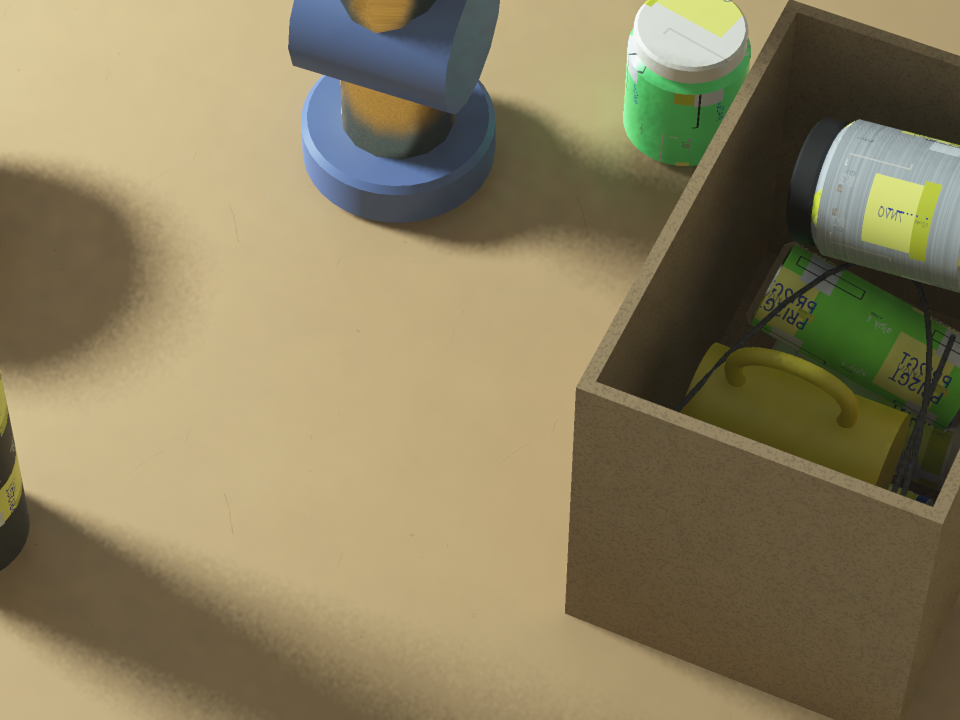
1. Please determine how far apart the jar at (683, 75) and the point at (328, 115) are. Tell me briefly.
About 0.23 metres, straight-line.
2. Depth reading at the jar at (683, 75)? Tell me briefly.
Roughly 1.92 metres.
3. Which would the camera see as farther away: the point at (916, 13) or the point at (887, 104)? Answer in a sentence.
The point at (916, 13) is the more distant one.
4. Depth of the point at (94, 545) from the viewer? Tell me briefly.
Estimated at 1.82 metres.
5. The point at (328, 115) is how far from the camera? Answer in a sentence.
I'd estimate 1.97 metres.
